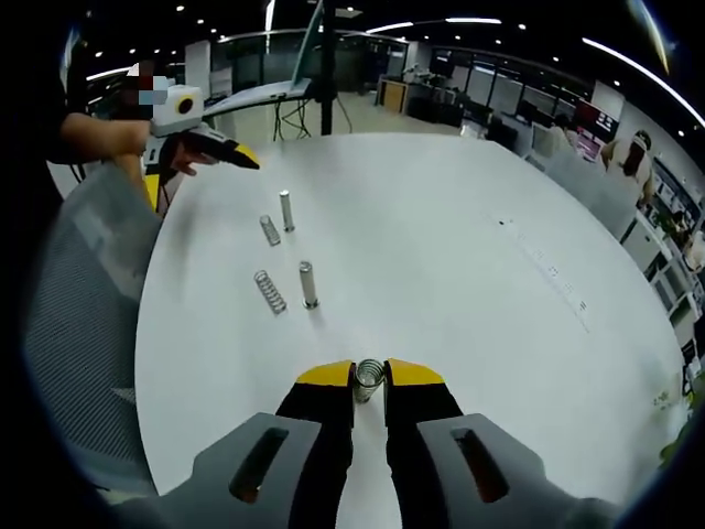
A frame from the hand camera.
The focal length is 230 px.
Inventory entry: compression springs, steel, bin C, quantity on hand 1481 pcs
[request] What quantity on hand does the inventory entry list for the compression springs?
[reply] 1481 pcs
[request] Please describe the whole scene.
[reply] A gripper with yellow-tipped fingers holds a small metal spring over a white table, where more springs and metal pins are lying. At the left, a person's hand holds another yellow and black gripper device. Behind the table is an office with ceiling lights, desks and a few people.
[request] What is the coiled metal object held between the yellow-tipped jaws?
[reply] A metal spring
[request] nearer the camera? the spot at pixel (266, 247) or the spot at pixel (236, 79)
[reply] For the spot at pixel (266, 247) versus the spot at pixel (236, 79), closer to the camera is the spot at pixel (266, 247).
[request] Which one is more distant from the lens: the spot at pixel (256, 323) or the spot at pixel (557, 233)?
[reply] Of the spot at pixel (256, 323) and the spot at pixel (557, 233), the more remote from the camera is the spot at pixel (557, 233).
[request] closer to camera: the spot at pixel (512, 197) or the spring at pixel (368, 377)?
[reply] Of the spot at pixel (512, 197) and the spring at pixel (368, 377), the camera is closer to the spring at pixel (368, 377).
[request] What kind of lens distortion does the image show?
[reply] Strong fisheye curving, with dark corners
